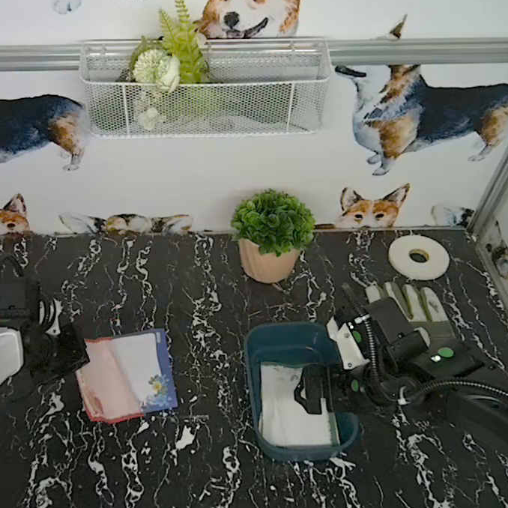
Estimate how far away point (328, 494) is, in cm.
87.6
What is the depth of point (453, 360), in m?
0.593
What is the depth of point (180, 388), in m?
0.998
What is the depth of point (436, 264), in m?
1.179
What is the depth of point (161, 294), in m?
1.134
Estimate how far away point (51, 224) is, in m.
1.258
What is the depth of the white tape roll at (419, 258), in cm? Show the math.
True span ~ 13.2 cm
Edge pixels: (388, 258), (450, 258)
Apparent span = 450 - 388 = 62 px
Focal length ~ 560 px
Depth = focal length * true span / apparent span = 560 * 13.2 / 62 = 119.2 cm
